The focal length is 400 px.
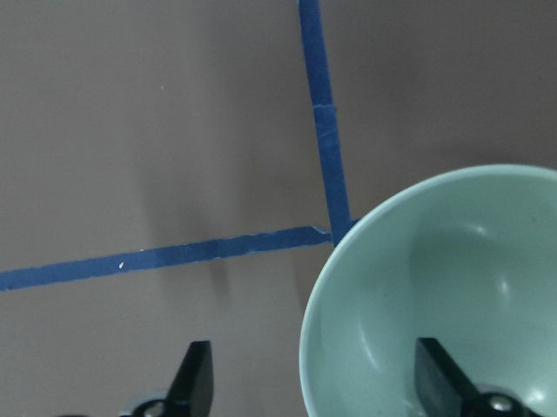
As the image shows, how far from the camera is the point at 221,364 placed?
0.658ft

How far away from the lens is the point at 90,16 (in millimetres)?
182

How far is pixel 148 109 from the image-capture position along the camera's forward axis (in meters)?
0.19

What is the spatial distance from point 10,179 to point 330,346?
16.7 cm

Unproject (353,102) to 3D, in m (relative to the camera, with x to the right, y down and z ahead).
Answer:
(0.033, -0.049, 0.184)

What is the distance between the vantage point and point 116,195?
0.629 ft

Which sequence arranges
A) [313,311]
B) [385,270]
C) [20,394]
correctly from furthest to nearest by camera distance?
1. [20,394]
2. [385,270]
3. [313,311]

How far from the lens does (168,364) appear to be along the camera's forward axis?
201mm

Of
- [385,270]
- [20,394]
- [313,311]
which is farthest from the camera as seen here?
[20,394]

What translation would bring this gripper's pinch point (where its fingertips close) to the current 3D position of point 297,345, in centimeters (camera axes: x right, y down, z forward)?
(-0.4, 0.9, 3.8)

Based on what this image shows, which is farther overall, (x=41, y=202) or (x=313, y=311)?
(x=41, y=202)

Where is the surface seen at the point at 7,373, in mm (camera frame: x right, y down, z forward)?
(-139, 84, 204)

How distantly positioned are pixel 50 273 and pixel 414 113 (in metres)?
0.19

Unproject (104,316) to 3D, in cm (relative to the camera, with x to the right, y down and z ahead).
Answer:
(-8.7, 5.3, 19.9)

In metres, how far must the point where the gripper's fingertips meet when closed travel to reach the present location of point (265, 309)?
0.04

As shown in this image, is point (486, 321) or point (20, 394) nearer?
point (486, 321)

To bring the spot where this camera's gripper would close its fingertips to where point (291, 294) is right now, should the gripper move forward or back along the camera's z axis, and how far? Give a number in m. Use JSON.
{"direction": "forward", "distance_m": 0.035}

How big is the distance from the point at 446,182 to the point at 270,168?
0.266 ft

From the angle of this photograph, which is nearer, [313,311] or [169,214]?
[313,311]

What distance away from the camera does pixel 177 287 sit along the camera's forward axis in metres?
0.20

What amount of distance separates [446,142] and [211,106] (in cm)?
10.9

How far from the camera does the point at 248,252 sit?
19.3 centimetres

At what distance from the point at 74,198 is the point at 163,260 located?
5.1 cm

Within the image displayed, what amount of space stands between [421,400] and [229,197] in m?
0.12

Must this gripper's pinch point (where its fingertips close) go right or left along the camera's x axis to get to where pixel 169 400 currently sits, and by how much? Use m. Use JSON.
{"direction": "left", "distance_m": 0.043}

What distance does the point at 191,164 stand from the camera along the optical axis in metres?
0.19

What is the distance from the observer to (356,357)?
0.575 ft
